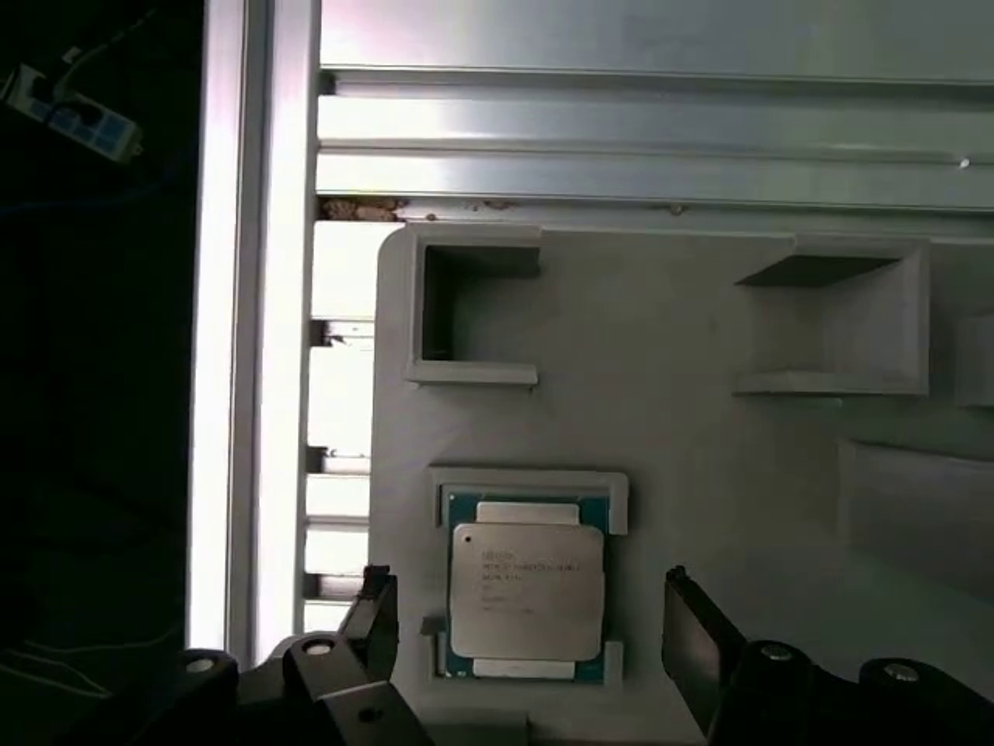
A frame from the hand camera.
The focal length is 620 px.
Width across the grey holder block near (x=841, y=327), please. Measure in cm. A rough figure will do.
5
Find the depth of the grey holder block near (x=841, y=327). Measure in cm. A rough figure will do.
17
